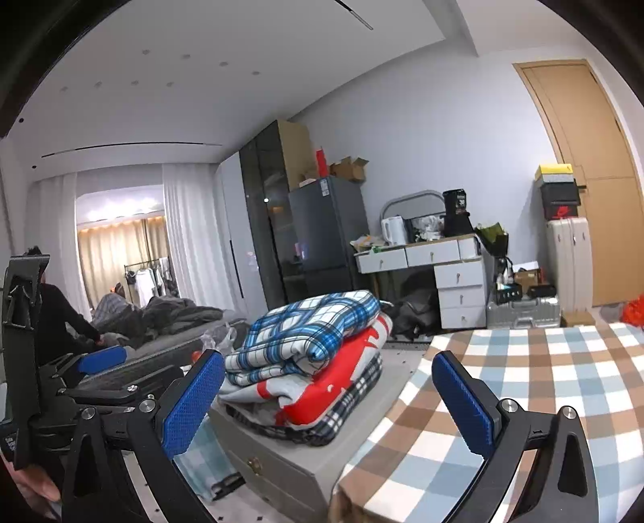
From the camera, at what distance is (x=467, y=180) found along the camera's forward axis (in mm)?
1522

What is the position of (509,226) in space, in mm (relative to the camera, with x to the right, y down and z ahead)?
(1297, -374, 1401)

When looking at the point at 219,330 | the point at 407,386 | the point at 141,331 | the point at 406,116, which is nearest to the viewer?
the point at 407,386

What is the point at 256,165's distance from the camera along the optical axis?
225.6cm

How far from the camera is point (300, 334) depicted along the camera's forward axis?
0.876 feet

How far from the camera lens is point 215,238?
2.793 metres

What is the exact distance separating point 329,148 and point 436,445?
2426mm

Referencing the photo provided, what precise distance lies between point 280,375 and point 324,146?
2400mm

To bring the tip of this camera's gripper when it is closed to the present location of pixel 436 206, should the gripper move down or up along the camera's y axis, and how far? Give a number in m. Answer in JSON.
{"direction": "up", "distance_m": 0.575}

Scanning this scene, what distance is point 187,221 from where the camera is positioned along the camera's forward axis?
2528 mm

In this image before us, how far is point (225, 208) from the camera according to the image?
269.3 cm

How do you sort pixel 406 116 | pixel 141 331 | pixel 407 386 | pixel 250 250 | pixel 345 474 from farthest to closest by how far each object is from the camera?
1. pixel 250 250
2. pixel 406 116
3. pixel 141 331
4. pixel 407 386
5. pixel 345 474

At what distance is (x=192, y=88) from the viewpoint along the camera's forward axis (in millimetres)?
1298

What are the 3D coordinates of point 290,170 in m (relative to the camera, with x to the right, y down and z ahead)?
(-0.330, -0.969, 2.065)

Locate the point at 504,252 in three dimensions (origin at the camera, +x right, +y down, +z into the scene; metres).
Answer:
(1.129, -0.168, 1.296)

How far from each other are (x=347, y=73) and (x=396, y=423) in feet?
7.883

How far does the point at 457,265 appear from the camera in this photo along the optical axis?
4.505ft

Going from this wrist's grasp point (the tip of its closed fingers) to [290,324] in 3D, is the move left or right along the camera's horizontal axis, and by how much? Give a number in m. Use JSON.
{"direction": "left", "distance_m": 0.054}

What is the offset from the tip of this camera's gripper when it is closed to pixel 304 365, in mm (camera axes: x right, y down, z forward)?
(-27, 62, 143)

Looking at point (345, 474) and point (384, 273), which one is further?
point (384, 273)

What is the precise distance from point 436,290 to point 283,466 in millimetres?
1620

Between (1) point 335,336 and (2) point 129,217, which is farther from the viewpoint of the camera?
(2) point 129,217

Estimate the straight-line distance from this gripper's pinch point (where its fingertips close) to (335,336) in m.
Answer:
0.154

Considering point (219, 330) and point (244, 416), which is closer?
point (244, 416)

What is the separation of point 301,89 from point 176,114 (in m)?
1.151

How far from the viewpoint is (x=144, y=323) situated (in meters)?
1.220

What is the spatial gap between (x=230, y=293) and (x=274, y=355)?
2.848 m
